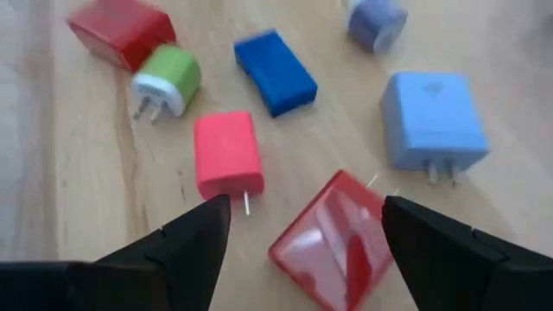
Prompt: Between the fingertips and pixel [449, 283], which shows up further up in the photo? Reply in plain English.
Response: The fingertips are further up in the photo.

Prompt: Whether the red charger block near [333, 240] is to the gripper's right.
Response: Yes.

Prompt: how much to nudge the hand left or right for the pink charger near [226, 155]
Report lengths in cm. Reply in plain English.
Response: To line the gripper up with the pink charger near [226, 155], it needs to move 3.5 centimeters to the left.

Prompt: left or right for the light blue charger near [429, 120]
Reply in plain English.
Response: For alignment with the light blue charger near [429, 120], the direction of travel is right.

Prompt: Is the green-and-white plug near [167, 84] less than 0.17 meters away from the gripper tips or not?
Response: Yes.

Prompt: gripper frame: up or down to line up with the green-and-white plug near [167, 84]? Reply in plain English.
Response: To aim directly at the green-and-white plug near [167, 84], the end effector must shift, in its own frame, up.

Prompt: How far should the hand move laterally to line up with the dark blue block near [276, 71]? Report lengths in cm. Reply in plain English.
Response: The lateral move that lines the hand up with the dark blue block near [276, 71] is 1.2 centimeters to the left.

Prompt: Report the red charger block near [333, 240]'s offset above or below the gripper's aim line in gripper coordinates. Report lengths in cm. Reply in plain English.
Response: For the arm to point straight at the red charger block near [333, 240], its up/down shift in the end effector's frame is 2.3 centimeters down.

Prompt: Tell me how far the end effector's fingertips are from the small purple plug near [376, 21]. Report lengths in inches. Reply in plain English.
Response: Distance from the claw tips to the small purple plug near [376, 21] is estimated at 6.0 inches.

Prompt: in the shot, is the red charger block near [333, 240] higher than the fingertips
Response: No.

